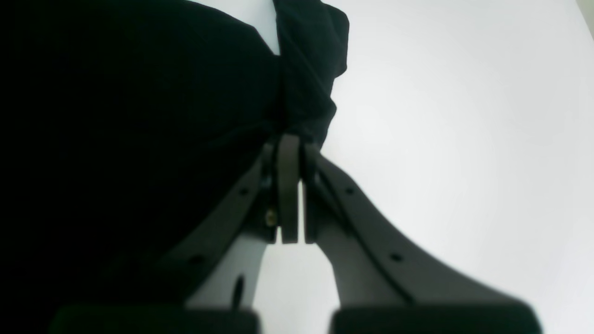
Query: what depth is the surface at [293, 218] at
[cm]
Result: It's roughly 10.2cm from the lens.
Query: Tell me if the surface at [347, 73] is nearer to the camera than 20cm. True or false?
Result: False.
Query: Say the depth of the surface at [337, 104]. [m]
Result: The depth is 0.265m.
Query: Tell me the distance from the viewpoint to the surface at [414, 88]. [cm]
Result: 28.6cm, roughly.
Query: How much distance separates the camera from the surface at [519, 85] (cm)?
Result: I'd estimate 31.1cm.
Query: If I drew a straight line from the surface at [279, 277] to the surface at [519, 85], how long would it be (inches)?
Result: My estimate is 14.2in.
